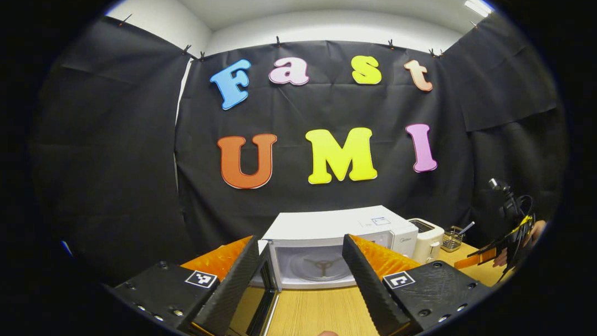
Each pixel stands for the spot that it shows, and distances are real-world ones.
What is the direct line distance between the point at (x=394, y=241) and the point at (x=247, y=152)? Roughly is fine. Measured in 3D, the distance from the point at (x=394, y=241) to the point at (x=247, y=152) is 73 cm.
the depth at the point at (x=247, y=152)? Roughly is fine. The camera sees the point at (x=247, y=152) at a depth of 83 cm.
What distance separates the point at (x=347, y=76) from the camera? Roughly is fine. The point at (x=347, y=76) lies at roughly 84 cm from the camera.
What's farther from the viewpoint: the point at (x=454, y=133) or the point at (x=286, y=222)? Of the pair the point at (x=454, y=133) and the point at (x=286, y=222), the one farther out is the point at (x=454, y=133).
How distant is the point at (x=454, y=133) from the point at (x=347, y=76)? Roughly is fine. The real-world distance between the point at (x=347, y=76) and the point at (x=454, y=133) is approximately 73 cm.
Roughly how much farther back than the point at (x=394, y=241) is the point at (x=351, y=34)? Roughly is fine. Measured from the camera, the point at (x=351, y=34) sits behind the point at (x=394, y=241) by 54 cm.
